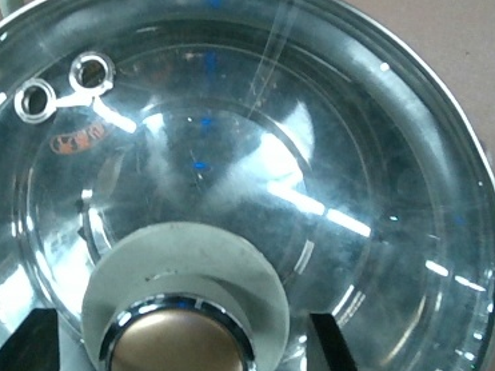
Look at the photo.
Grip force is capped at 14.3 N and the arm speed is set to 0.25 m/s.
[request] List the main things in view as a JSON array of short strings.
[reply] ["glass lid", "lid knob", "gripper fingers", "tabletop"]
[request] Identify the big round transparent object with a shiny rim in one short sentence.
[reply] It is a glass lid, like one for a pot or pan.
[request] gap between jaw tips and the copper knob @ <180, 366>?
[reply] 2.0 centimetres
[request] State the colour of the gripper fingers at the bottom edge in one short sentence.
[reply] The gripper fingers are black.
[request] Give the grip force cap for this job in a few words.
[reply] 14.3 N
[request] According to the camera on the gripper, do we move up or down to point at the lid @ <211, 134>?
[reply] up
